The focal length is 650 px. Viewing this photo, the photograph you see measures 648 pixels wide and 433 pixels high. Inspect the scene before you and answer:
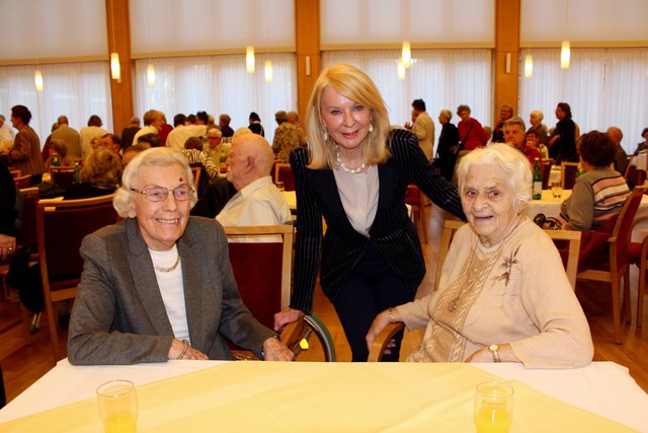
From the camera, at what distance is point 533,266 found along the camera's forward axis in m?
1.76

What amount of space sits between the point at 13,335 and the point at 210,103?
9.78 meters

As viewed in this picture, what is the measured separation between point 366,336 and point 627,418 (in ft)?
3.74

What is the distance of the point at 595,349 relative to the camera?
13.0ft

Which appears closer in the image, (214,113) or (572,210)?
(572,210)

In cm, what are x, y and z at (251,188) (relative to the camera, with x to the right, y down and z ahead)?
(-36, -14, 319)

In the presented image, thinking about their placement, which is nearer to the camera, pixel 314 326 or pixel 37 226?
pixel 314 326

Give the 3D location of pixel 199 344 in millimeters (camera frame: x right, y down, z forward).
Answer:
(-376, 387, 1961)

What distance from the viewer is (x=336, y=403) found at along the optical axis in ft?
4.36

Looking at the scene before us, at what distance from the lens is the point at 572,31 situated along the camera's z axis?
1258 cm

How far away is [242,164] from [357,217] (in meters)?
1.21

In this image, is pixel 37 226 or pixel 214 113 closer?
pixel 37 226

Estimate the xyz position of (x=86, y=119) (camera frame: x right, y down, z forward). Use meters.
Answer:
(-5.17, -2.11, 14.07)

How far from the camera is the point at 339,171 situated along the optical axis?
7.74ft

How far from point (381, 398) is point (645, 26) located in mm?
13396

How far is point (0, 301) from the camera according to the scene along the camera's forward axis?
534 cm

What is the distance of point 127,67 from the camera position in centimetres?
1355

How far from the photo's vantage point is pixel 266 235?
247cm

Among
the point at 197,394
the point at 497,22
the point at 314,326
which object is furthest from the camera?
the point at 497,22

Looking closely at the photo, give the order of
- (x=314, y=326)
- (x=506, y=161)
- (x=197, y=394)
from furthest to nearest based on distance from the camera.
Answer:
(x=314, y=326), (x=506, y=161), (x=197, y=394)

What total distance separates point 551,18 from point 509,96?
5.54ft

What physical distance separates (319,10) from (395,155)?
11215 mm

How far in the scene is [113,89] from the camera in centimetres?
1370
